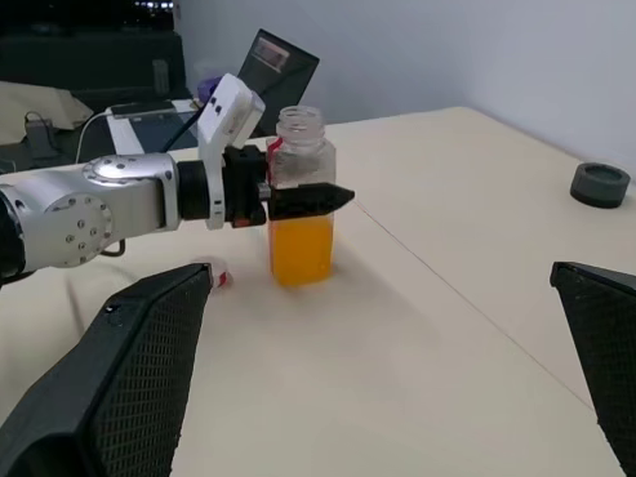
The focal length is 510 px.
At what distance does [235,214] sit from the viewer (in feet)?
1.349

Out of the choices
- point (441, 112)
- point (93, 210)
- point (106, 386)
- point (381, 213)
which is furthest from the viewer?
point (441, 112)

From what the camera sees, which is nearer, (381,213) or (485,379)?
(485,379)

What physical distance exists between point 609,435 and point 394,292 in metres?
0.389

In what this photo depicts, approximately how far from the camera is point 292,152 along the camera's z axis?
399mm

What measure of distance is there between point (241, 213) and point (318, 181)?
67 millimetres

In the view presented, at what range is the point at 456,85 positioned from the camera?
36.96 inches

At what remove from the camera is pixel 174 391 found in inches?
3.26

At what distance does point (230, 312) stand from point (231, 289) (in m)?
0.031

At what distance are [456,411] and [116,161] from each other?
30.9 centimetres

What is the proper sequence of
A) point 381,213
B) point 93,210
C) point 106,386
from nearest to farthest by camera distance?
point 106,386 < point 93,210 < point 381,213

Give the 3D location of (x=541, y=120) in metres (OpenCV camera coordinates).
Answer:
(0.361, -0.190, 0.801)

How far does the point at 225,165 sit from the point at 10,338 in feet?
0.701

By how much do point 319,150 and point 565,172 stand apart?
462mm

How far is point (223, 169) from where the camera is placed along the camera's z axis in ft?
1.289

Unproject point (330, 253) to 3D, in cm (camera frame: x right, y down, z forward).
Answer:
(1.3, 1.4, 47.3)

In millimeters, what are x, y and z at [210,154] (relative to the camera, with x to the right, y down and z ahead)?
(-80, -64, 384)

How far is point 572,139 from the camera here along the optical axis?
0.760 m

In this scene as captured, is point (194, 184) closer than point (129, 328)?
No

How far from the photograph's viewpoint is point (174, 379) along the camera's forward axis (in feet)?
0.271

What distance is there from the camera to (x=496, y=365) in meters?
0.398

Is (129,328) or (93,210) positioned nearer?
(129,328)

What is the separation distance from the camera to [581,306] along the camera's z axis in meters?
0.091
